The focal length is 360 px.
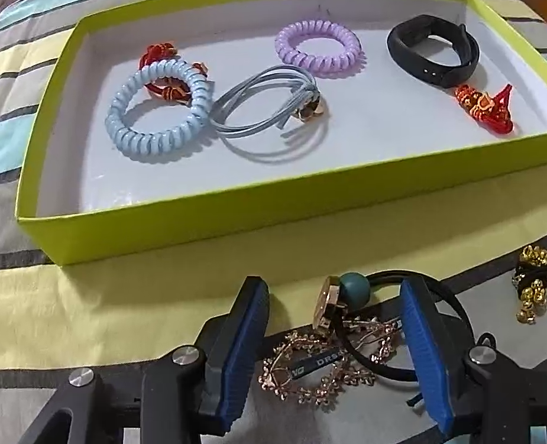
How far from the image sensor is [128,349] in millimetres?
120

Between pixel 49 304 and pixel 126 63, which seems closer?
pixel 49 304

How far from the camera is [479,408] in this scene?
0.061 meters

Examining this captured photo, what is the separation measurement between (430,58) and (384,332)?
0.178 metres

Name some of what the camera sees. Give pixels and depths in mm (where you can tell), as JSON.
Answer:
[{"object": "hair tie", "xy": [388, 334]}, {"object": "green tray", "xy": [245, 194], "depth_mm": 118}]

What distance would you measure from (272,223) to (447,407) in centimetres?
9.4

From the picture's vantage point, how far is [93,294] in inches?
5.07

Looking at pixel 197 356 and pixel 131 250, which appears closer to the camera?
pixel 197 356

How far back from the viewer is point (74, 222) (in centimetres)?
10.9

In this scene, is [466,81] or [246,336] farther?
[466,81]

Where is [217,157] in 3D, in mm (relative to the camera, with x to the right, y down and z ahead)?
(-25, -28, 159)

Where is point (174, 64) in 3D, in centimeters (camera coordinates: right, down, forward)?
(-5.2, -7.7, 16.5)

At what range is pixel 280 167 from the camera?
157 millimetres

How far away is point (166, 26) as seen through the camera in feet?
0.651

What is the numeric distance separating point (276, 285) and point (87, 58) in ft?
0.584

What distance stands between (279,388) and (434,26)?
235mm

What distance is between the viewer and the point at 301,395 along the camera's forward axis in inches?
4.43

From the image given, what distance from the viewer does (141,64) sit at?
183 millimetres
